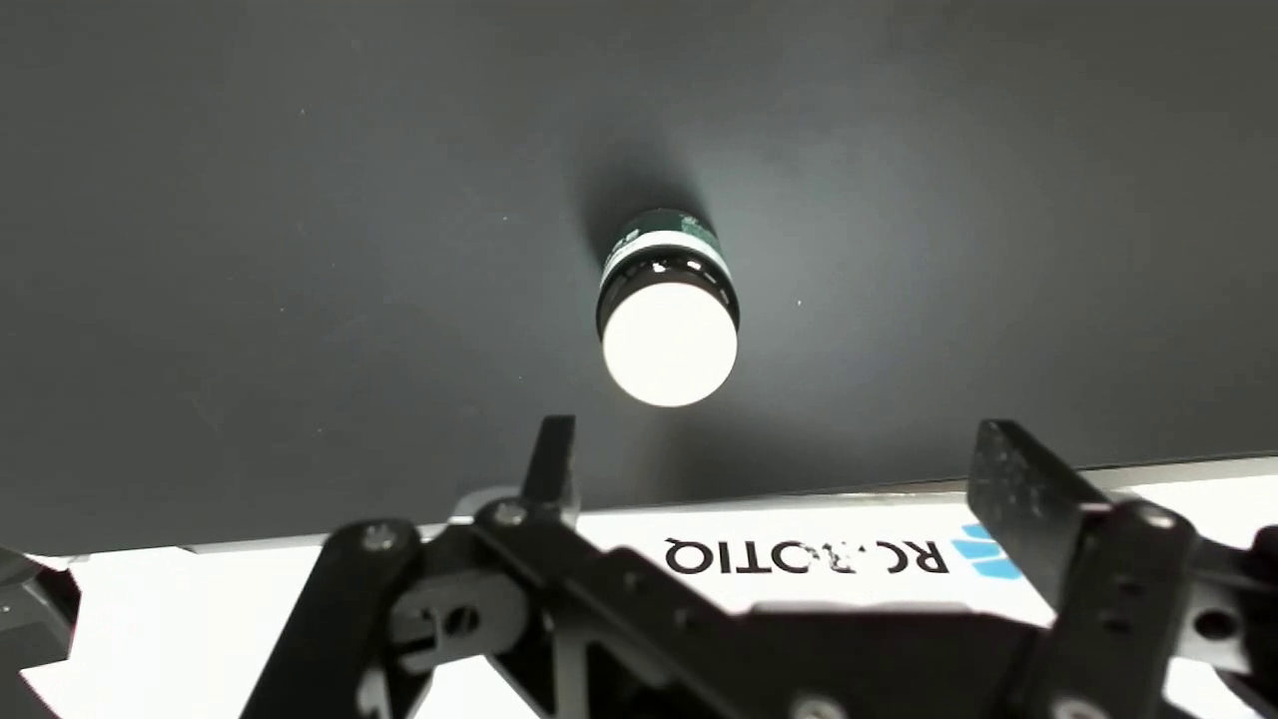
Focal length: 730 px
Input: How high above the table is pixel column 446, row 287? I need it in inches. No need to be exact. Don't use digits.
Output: Zero inches.
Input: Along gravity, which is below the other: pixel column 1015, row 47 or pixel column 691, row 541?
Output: Pixel column 1015, row 47.
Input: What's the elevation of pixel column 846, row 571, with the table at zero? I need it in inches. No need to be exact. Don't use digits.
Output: Two inches.
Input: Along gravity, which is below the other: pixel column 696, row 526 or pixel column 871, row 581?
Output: Pixel column 696, row 526.
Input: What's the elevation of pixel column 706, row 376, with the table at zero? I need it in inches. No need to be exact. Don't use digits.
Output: Five inches.
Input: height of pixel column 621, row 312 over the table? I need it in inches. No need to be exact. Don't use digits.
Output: Five inches.
